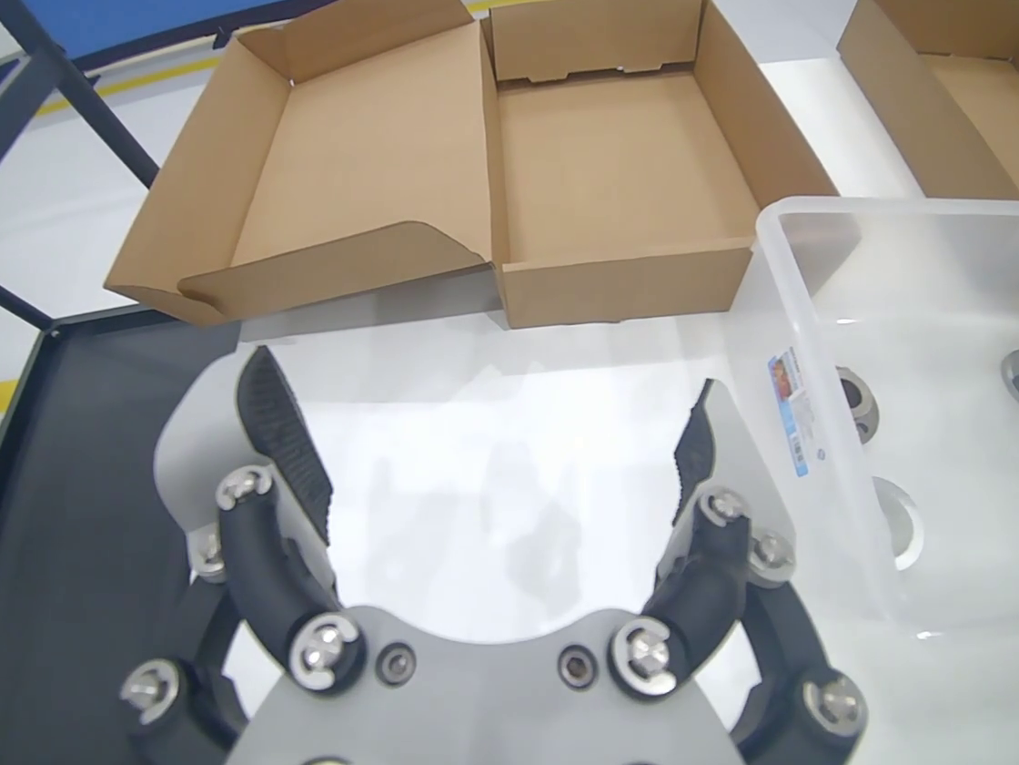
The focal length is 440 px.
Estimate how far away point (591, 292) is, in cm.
26.7
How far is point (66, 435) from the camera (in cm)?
53.3
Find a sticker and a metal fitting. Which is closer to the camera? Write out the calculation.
Sticker: pixel (798, 419), depth ≈ 19.1 cm
Metal fitting: pixel (151, 686), depth ≈ 6.7 cm
Comparison: 6.7 < 19.1
Closer to the camera: metal fitting
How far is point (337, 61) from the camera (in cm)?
39.8
